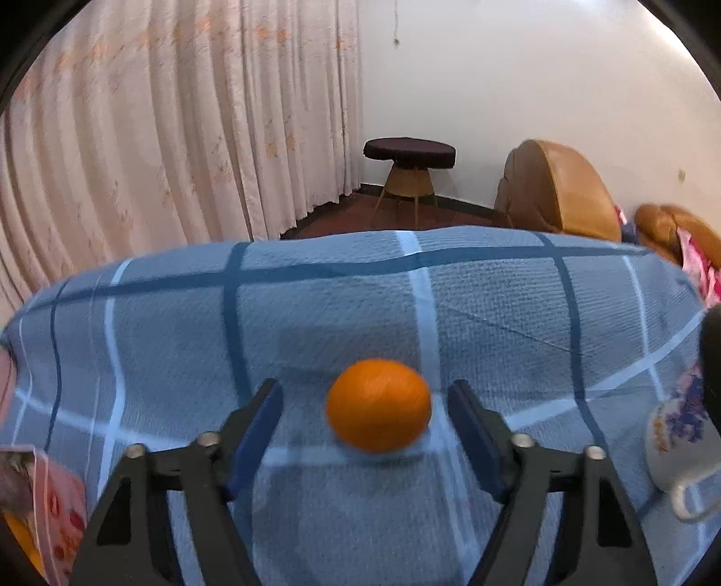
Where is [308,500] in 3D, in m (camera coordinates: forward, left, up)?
(0.110, 0.027, -0.092)

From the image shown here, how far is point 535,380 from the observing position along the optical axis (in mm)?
144

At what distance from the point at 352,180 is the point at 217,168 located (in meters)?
1.402

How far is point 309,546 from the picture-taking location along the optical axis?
0.092m

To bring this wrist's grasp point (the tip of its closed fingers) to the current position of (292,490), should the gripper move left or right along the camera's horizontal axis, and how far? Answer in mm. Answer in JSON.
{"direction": "left", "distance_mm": 35}

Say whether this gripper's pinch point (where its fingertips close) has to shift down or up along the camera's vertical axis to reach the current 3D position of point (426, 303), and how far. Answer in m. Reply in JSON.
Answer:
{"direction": "up", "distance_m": 0.039}

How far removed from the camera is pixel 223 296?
0.467 ft

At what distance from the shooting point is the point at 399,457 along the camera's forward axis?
12.6 centimetres

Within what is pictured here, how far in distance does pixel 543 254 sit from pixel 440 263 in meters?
0.078

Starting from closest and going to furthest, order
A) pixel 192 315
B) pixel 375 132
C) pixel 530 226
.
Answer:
1. pixel 192 315
2. pixel 530 226
3. pixel 375 132

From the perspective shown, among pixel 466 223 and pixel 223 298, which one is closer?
pixel 223 298

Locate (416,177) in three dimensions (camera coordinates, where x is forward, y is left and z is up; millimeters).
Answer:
(1668, -353, 887)

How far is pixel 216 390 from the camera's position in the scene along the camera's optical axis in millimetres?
141

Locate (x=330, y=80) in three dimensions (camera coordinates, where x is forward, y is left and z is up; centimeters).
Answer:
(137.7, 21.8, 154.9)

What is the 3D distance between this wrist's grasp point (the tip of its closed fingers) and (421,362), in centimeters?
3.5

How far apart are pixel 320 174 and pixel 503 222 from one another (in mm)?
1270

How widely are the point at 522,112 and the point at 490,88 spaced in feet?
0.986

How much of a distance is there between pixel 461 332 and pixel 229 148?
128.3 cm

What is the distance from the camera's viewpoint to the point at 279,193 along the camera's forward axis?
1.436 meters

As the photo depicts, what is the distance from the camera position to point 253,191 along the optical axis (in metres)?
1.205

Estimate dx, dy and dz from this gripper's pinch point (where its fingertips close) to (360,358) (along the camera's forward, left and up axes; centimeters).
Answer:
(1.4, 0.1, 1.0)

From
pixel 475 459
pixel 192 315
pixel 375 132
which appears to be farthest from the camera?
pixel 375 132

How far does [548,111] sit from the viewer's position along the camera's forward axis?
130.2cm

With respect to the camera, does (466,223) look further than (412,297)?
Yes

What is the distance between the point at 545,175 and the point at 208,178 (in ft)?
4.581

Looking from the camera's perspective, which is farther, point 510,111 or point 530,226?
point 510,111

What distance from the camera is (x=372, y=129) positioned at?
1955 millimetres
